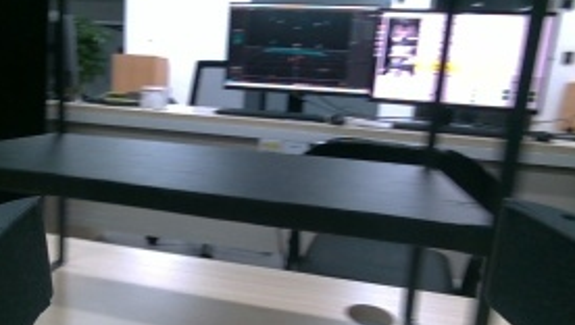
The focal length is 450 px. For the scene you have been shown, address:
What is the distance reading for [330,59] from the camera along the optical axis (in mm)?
1836

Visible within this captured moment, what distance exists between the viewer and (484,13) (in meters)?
1.708

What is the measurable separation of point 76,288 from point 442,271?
98.9 cm

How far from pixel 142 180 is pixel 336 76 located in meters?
1.640

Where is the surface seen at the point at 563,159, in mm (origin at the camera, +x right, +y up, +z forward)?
(798, 6, 1440)

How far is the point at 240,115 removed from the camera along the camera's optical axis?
168.4cm

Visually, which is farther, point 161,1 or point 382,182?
point 161,1

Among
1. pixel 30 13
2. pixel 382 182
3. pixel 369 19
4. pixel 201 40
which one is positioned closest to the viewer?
pixel 382 182

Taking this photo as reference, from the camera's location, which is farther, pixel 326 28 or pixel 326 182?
pixel 326 28

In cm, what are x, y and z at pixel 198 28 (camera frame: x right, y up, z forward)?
(-86.4, 130.0, 436.6)

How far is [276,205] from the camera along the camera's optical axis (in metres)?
0.244

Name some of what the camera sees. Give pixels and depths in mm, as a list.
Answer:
- counter bearing lit monitors (307, 48): 1840 mm

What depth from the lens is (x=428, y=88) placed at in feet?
5.819

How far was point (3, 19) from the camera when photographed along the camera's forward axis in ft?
4.243

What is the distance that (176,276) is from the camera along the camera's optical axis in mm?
487

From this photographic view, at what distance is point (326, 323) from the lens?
1.396 ft

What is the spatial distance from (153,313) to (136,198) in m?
0.195

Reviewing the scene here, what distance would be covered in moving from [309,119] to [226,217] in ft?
4.745
